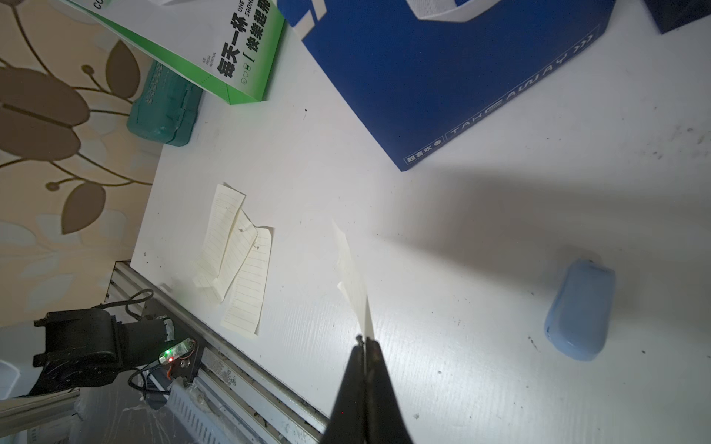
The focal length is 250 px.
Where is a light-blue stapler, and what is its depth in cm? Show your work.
Pixel: (578, 309)
Edges: (566, 355), (601, 264)
Apparent size = √((601 - 566)² + (355 - 264)²) = 97 px
True size ≈ 6.3 cm
Distance = focal length × true size / apparent size = 250 × 6.3 / 97 = 16.2 cm
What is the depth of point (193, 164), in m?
0.50
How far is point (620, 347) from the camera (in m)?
0.17
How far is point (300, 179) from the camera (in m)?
0.35
